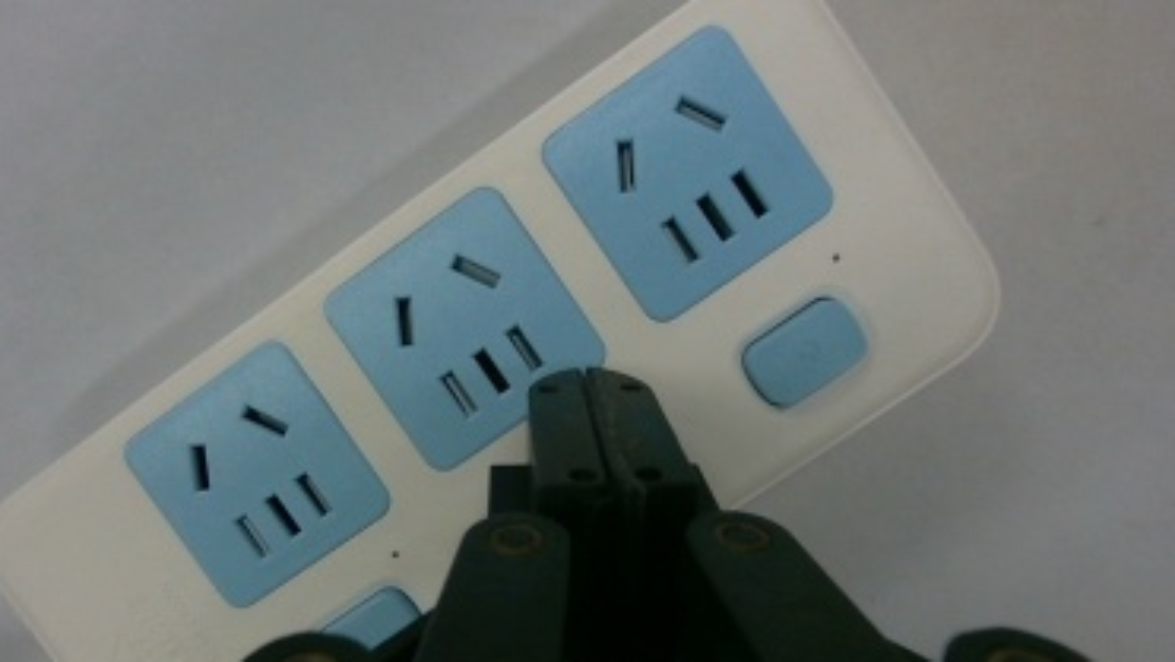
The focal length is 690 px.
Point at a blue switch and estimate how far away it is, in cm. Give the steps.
Location: (806, 353)
Edge pixels: (754, 386), (854, 320)
Size in pixels = √((854 − 754)² + (386 − 320)²) = 120 px
Real size ≈ 1.8 cm
Depth = focal length × real size ÷ size in pixels = 690 × 1.8 ÷ 120 = 10.3 cm
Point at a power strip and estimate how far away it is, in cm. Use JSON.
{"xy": [704, 235], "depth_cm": 10.7}
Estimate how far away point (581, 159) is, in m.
0.107
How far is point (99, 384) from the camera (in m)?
0.142
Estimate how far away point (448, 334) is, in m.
0.109
